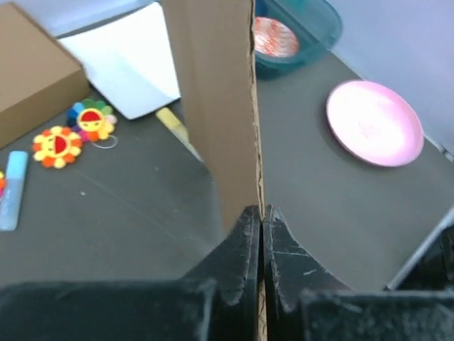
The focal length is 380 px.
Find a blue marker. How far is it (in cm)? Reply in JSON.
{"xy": [17, 161], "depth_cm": 54.5}
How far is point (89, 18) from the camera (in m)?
0.75
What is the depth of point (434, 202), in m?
0.71
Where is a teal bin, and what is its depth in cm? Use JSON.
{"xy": [287, 0], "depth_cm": 85.3}
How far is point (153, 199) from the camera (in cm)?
58.2
